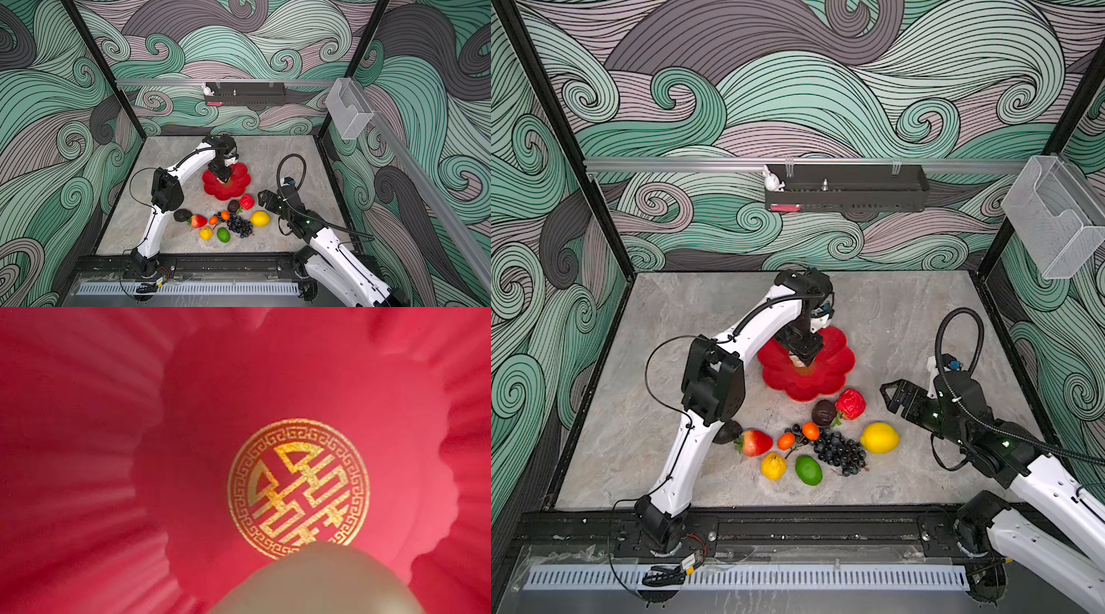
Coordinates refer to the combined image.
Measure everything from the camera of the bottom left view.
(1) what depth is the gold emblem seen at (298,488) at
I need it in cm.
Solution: Seen from the camera, the gold emblem seen at (298,488) lies at a depth of 15.8 cm.
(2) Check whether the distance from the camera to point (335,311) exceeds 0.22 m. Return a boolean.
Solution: false
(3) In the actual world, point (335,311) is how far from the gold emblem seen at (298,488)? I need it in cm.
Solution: The vector from point (335,311) to the gold emblem seen at (298,488) has a length of 6.4 cm.
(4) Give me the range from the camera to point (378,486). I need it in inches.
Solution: The camera sees point (378,486) at a depth of 6.0 in.
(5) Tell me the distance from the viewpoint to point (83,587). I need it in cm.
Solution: Point (83,587) lies at roughly 16.0 cm from the camera.
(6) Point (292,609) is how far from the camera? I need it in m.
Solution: Seen from the camera, point (292,609) lies at a depth of 0.069 m.
